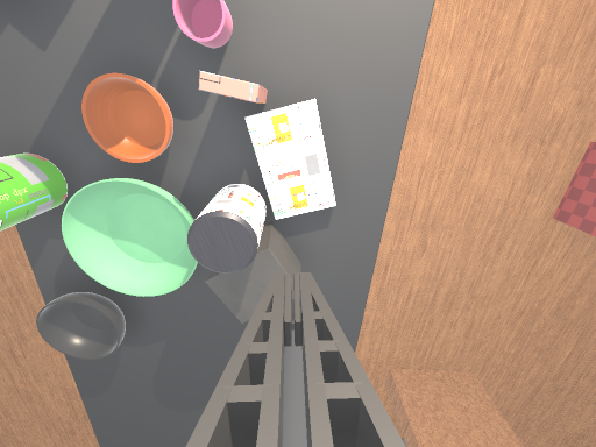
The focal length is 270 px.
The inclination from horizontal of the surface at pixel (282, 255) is 89 degrees.
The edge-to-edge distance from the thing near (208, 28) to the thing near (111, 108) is 6.7 centimetres.
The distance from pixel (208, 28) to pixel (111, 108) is 14.9 centimetres.
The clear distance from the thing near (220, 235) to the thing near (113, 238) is 1.5 centimetres.
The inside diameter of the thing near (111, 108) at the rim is 8.5 centimetres.
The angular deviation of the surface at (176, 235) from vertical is 90 degrees.
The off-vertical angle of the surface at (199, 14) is 89 degrees.
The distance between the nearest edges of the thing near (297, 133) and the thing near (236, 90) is 0.9 centimetres.
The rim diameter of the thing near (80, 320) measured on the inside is 11.3 centimetres.
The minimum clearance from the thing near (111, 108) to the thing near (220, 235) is 7.7 centimetres.
